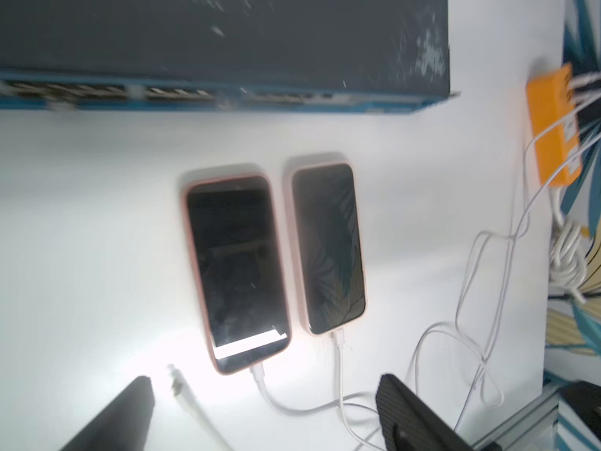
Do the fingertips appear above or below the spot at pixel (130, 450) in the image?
Above
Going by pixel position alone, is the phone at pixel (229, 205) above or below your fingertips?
Above
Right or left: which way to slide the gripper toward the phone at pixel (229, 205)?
Left
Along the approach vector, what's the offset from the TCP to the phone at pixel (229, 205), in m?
0.136 m
